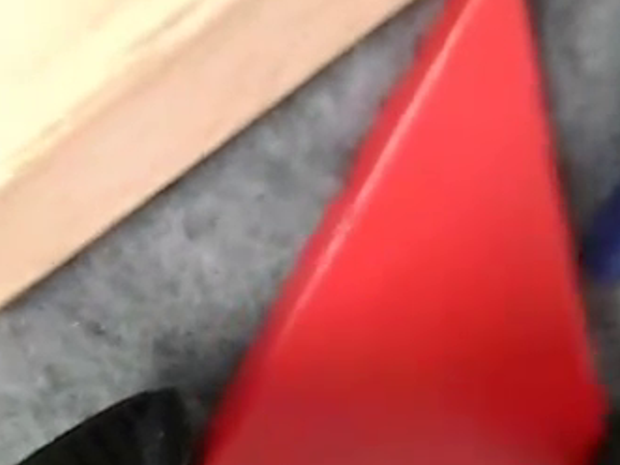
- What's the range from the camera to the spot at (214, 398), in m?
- roughly 0.114 m
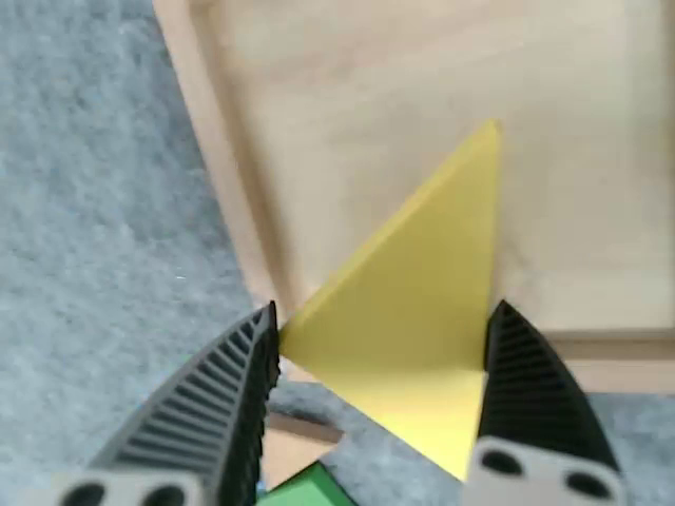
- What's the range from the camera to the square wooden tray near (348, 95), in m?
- roughly 0.125 m
